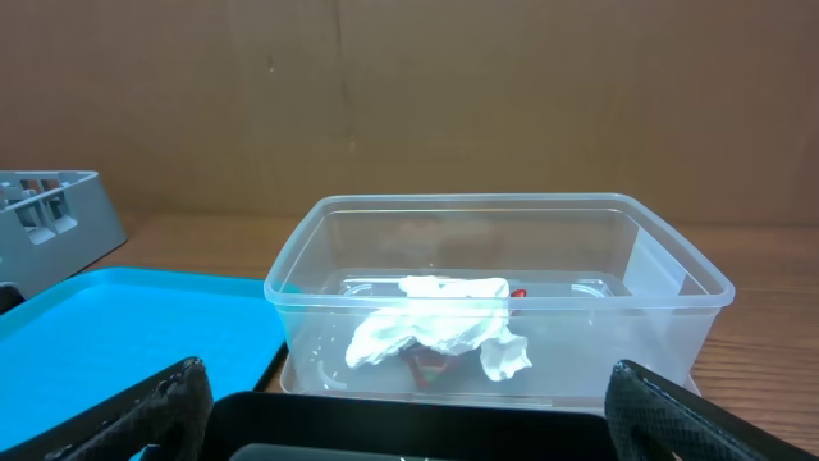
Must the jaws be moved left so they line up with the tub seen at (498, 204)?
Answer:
no
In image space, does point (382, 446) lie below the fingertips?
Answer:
yes
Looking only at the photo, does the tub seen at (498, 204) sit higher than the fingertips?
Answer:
yes
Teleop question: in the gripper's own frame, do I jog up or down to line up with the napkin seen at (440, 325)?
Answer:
down
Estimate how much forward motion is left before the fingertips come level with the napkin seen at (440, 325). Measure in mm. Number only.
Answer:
156
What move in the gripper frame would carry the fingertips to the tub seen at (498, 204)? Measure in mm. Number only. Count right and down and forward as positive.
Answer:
(+93, +83, +327)
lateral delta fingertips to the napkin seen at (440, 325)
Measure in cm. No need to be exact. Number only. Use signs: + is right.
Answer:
+2
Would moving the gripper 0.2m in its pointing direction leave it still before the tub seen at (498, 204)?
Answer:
yes
